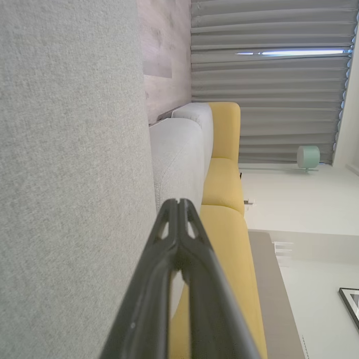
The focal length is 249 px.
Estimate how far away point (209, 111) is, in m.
2.34
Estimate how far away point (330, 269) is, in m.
1.92
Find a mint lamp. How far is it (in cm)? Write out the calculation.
Pixel: (308, 156)
Opposite edges: (308, 145), (308, 171)
Span in pixels = 171 - 145 = 26 px
Actual span ≈ 32.0 cm
Depth = focal length · actual span / span in pixels = 249 · 32.0 / 26 = 306.5 cm
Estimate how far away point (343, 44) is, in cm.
297.4
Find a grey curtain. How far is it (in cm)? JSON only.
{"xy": [267, 94], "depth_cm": 332.4}
